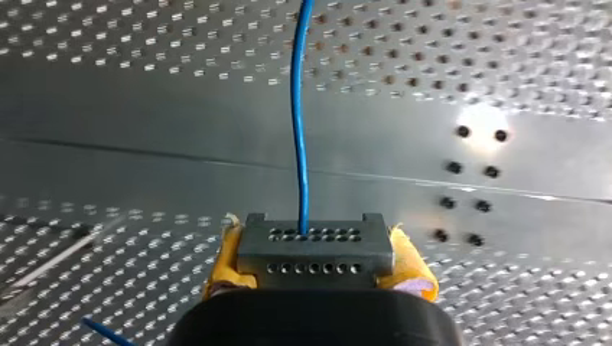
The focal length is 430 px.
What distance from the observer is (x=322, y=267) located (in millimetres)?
126

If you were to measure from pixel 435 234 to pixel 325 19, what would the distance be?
7.90 inches

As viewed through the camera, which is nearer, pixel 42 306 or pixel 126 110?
pixel 126 110

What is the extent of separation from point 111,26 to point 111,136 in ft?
0.29

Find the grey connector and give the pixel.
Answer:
[315, 250]

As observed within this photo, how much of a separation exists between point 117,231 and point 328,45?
0.792 feet

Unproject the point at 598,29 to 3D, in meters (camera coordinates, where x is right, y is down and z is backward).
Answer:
(0.224, -0.120, -0.335)

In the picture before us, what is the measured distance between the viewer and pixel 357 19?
0.34m

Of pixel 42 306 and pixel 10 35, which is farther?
pixel 42 306

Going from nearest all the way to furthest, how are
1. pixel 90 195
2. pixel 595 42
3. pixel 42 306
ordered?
pixel 595 42 → pixel 90 195 → pixel 42 306

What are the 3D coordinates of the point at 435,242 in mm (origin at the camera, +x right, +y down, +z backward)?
(111, 50, -379)

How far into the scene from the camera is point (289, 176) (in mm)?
369

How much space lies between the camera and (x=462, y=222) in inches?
14.72

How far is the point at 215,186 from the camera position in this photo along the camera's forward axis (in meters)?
0.37

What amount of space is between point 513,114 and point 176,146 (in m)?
0.28

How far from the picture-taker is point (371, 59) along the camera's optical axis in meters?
0.34

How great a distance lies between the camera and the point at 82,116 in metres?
0.36

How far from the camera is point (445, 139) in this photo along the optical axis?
0.36 meters
